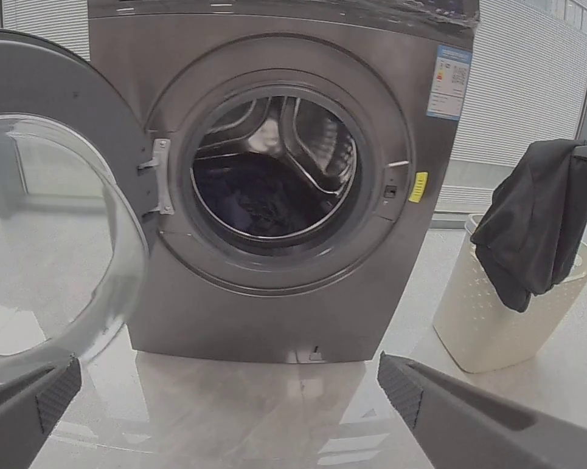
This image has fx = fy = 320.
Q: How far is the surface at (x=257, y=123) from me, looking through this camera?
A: I'd estimate 28.1 in.
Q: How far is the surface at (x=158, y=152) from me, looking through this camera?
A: I'd estimate 17.6 in.
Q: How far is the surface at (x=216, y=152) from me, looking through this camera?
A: I'd estimate 29.0 in.
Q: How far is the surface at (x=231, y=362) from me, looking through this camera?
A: I'd estimate 28.8 in.
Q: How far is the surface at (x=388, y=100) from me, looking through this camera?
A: I'd estimate 18.1 in.
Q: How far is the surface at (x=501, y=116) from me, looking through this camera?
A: I'd estimate 53.9 in.
